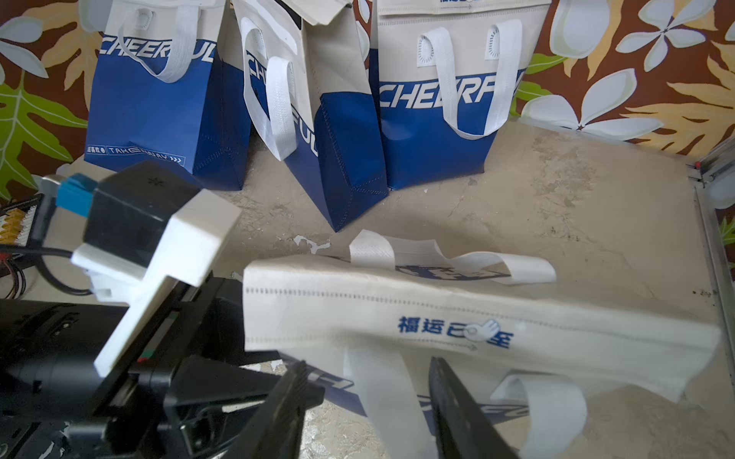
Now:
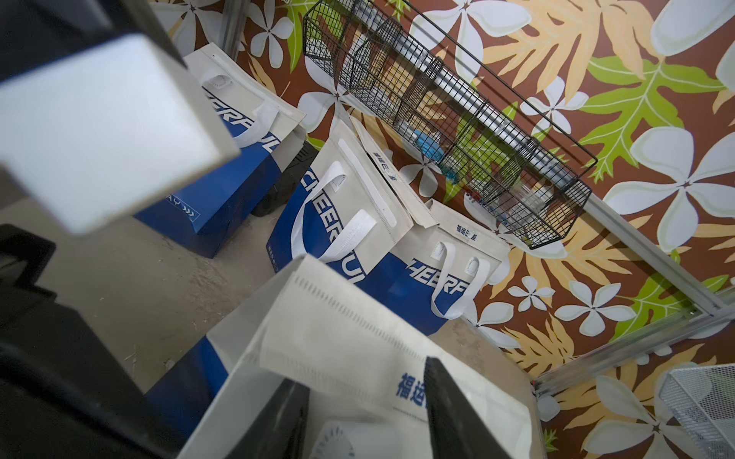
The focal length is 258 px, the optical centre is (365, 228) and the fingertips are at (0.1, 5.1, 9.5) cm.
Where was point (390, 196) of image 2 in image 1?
[283, 15]
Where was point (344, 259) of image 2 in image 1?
[297, 125]
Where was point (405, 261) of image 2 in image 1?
[377, 92]
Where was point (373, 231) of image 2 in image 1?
[292, 74]
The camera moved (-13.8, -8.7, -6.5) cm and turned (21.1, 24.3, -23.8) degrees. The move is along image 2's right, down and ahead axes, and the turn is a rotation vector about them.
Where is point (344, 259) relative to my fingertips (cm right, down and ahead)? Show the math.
Match in image 1: (297, 125)
Lens distortion: small
Corrected for the turn = (297, 125) rotated by (-21.1, -24.3, 23.8) degrees = (210, 171)
Disparity in x = 210 − 344 = -134 px
Pixels from centre = 210 − 365 = -155 px
Depth = (focal length × move right − pixels from centre × move ahead) / disparity = (258 × (-13.8) − (-155) × (-6.5)) / (-134) = (-3560.4 − 1007.5) / (-134) = -4567.9 / (-134) = 34.1 cm
Right of the camera ≈ -2.8 cm
Down from the camera ≈ 3.8 cm
From the fingertips = (right, down, depth) − fingertips = (-2.8, 3.8, 34.1) − (0.1, 5.1, 9.5) = (-2.9, -1.3, 24.6) cm
Would closing now pinch that exact spot? no
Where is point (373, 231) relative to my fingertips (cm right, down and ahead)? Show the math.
Match in image 1: (292, 74)
Lens distortion: small
Corrected for the turn = (292, 74) rotated by (-21.1, -24.3, 23.8) degrees = (234, 130)
Disparity in x = 234 − 373 = -139 px
Pixels from centre = 234 − 365 = -131 px
Depth = (focal length × move right − pixels from centre × move ahead) / disparity = (258 × (-13.8) − (-131) × (-6.5)) / (-139) = (-3560.4 − 851.5) / (-139) = -4411.9 / (-139) = 31.7 cm
Right of the camera = (x − centre x) × depth / focal length = (373 − 365) × 31.7 / 258 = 1.0 cm
Down from the camera = (y − centre y) × depth / focal length = (231 − 228) × 31.7 / 258 = 0.4 cm
From the fingertips = (right, down, depth) − fingertips = (1.0, 0.4, 31.7) − (0.1, 5.1, 9.5) = (0.9, -4.7, 22.2) cm
Would closing now pinch that exact spot? no
